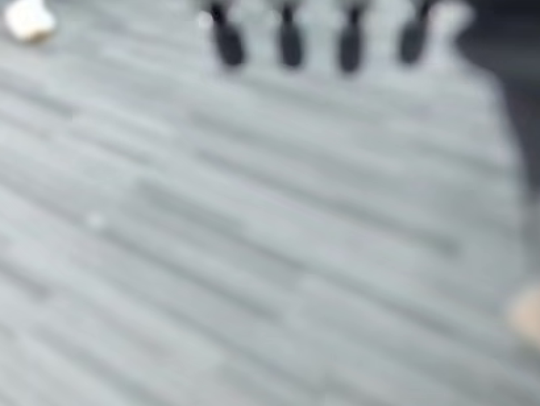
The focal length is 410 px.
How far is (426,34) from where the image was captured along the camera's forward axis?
121mm

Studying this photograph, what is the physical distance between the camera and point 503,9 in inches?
2.54

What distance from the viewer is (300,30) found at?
0.468 ft

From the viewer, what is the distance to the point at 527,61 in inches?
2.97

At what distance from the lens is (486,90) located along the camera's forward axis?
753mm

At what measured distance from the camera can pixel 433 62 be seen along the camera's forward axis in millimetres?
793

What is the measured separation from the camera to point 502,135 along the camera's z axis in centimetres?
70.2

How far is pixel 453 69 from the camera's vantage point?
30.75 inches

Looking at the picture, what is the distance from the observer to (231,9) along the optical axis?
0.13m
